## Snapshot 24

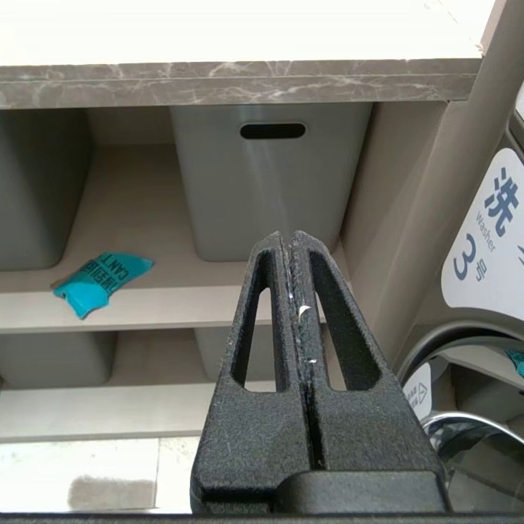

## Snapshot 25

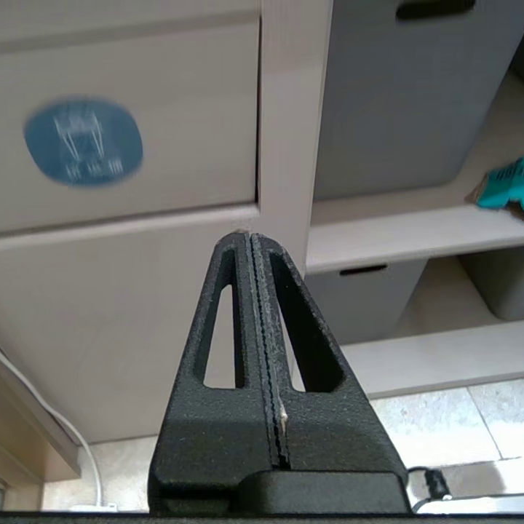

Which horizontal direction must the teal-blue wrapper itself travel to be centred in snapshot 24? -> Right
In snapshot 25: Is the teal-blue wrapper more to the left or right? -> Right
